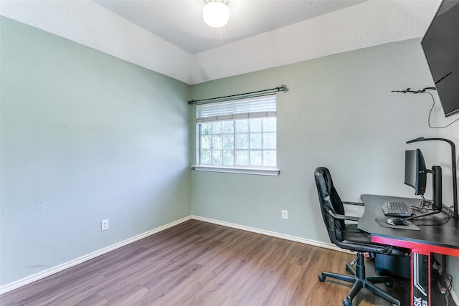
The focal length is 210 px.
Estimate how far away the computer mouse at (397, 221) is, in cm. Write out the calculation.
Endpoints: (385, 221), (406, 221)
Actual span ≈ 13.7 cm
Span in pixels = 406 - 385 = 21 px
Distance = focal length × actual span / span in pixels = 210 × 13.7 / 21 = 137.0 cm
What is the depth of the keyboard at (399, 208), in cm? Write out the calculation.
Endpoints: (382, 208), (412, 210)
Actual span ≈ 23.8 cm
Span in pixels = √((412 - 382)² + (210 - 208)²) = 30 px
Distance = focal length × actual span / span in pixels = 210 × 23.8 / 30 = 166.6 cm
